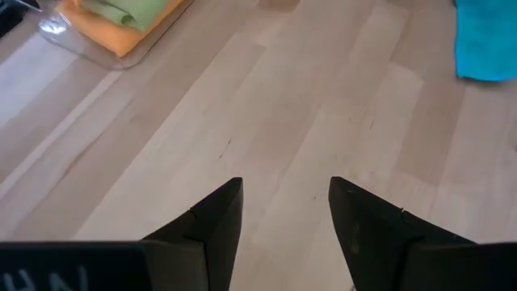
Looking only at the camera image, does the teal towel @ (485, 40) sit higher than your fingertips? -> yes
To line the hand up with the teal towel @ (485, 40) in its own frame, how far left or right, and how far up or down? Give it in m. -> right by 0.268 m, up by 0.071 m
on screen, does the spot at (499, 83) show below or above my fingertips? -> above
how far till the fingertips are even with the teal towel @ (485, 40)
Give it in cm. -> approx. 25.2 cm
